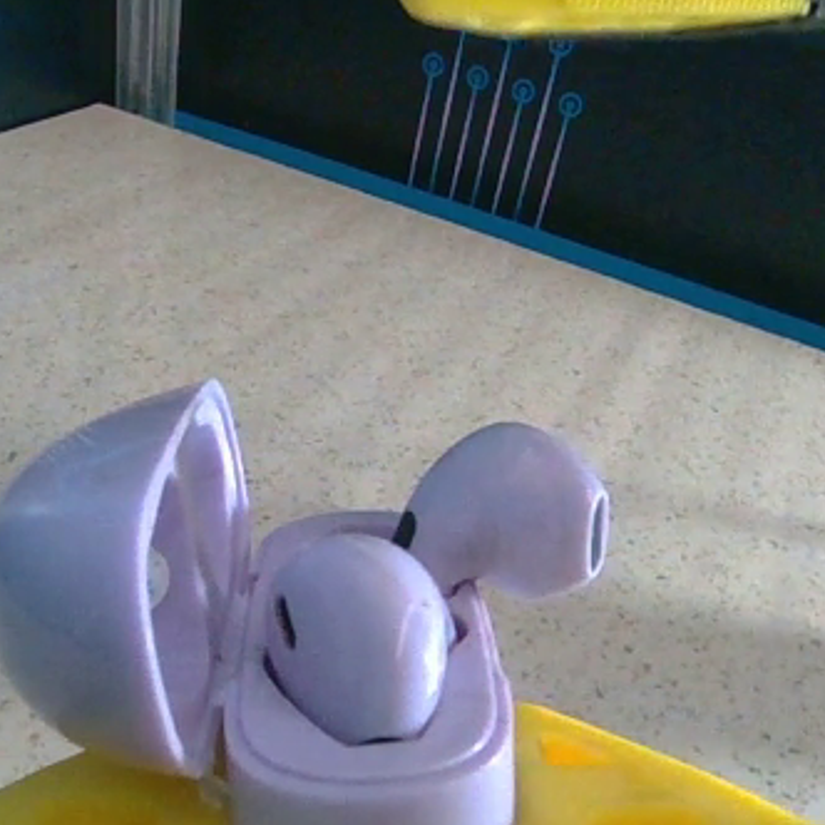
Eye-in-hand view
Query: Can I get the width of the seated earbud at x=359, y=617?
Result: around 0.5 inches
